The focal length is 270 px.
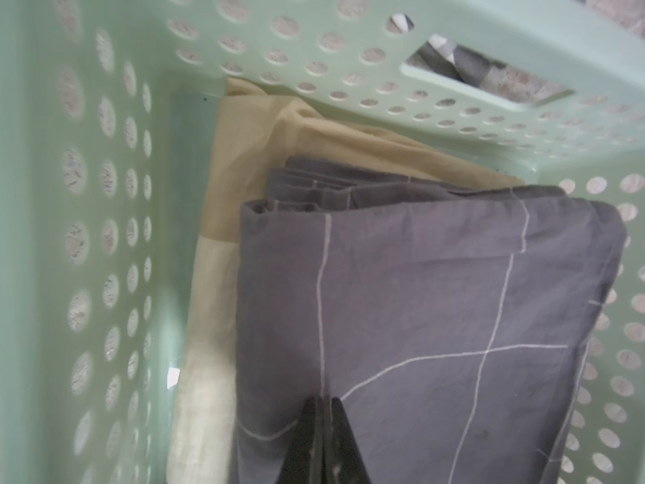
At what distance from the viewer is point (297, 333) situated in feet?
0.272

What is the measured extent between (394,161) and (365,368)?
8.6 centimetres

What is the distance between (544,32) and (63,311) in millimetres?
139

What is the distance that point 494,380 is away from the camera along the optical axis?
0.416ft

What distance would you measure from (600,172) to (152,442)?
268mm

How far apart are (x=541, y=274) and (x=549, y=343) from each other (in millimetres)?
40

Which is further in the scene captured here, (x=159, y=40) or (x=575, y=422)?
(x=575, y=422)

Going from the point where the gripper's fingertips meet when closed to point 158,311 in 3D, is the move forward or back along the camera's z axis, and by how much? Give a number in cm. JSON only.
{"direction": "forward", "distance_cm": 3.0}

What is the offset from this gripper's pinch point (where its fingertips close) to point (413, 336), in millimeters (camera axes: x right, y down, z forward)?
(32, -18, 8)

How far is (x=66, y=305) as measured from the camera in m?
0.064

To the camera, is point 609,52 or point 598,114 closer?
point 609,52

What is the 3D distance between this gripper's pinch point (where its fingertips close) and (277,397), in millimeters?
20

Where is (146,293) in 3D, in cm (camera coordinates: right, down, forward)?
(-7.0, 1.9, 11.0)

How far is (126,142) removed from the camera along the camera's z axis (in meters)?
0.087

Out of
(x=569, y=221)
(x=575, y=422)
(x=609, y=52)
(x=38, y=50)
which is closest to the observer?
(x=38, y=50)

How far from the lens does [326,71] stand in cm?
9.5

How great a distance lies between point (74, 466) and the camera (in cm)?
6.9

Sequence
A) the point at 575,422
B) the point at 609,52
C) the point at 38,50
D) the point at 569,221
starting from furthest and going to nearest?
the point at 575,422 → the point at 569,221 → the point at 609,52 → the point at 38,50

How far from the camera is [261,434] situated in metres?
0.086

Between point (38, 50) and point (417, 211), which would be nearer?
point (38, 50)

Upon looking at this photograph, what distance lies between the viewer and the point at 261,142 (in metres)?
0.102

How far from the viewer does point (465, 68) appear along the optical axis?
14.4 cm

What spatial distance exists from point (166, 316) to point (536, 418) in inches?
7.78

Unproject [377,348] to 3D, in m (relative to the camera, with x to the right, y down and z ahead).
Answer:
(0.020, 0.037, 0.098)

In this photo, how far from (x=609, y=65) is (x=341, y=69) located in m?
0.084

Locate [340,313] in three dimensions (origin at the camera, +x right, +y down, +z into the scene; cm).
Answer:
(0.6, 2.2, 8.7)

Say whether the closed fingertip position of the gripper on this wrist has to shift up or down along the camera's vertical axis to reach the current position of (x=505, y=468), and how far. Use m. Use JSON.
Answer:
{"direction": "down", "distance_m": 0.068}
